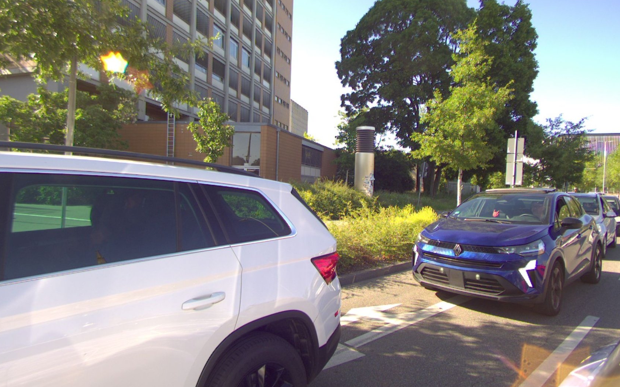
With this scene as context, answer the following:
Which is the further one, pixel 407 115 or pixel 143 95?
pixel 407 115

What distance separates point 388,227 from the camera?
827cm

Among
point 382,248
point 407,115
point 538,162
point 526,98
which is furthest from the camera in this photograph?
point 407,115

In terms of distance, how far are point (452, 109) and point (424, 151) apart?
1.44 metres

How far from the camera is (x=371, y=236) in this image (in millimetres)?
8174

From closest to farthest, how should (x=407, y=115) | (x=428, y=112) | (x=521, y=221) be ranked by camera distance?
(x=521, y=221)
(x=428, y=112)
(x=407, y=115)

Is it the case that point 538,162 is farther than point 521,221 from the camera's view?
Yes

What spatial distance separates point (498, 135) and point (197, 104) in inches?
1137

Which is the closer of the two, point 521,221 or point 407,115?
point 521,221

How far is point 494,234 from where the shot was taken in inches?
188

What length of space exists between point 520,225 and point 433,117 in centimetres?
714

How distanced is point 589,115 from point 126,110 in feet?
105

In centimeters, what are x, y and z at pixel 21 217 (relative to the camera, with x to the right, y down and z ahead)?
(-102, 8, 124)

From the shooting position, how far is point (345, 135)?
2238cm

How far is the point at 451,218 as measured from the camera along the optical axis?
5.83 m

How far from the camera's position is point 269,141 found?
2311 cm

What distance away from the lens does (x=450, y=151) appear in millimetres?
11170

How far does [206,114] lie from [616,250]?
15.4 m

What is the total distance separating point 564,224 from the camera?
5288 mm

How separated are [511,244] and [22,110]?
2362 cm

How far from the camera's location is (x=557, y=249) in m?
4.78

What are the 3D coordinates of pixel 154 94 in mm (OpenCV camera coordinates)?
(-1888, -1162, 4337)

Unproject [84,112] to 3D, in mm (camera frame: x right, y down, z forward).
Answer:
(-11878, -4113, 18653)
